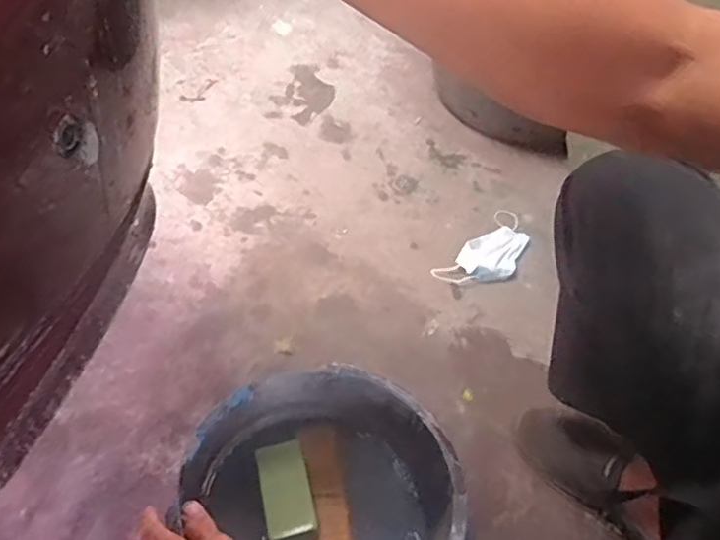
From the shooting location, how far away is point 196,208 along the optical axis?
111.0cm

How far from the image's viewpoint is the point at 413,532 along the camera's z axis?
641 mm

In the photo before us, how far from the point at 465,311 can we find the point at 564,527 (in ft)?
1.165

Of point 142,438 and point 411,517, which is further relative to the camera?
point 142,438

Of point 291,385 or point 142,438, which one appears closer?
point 291,385

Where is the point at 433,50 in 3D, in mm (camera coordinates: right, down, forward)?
(39, -116, 328)

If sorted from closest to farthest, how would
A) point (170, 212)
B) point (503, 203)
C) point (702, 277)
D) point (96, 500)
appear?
point (702, 277) → point (96, 500) → point (170, 212) → point (503, 203)

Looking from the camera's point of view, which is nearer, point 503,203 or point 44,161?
point 44,161

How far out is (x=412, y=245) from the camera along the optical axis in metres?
1.106

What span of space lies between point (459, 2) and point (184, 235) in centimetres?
84.8

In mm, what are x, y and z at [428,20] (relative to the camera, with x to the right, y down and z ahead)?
(34, -124, 309)

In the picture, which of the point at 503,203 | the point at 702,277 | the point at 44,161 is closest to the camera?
the point at 44,161

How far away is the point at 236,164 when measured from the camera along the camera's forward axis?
3.948 feet

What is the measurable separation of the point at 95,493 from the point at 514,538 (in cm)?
53.2

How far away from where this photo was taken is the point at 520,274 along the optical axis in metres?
1.085

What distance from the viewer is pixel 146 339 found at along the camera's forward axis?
920 mm

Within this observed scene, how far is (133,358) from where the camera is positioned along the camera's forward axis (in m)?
0.900

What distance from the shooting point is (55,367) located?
0.394 m

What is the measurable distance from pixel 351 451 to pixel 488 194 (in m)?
0.704

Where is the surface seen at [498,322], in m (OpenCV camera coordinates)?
(0.225, 0.086, 1.016)

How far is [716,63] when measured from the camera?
282mm

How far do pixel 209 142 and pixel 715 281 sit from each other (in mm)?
978

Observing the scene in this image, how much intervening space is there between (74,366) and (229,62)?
1146mm
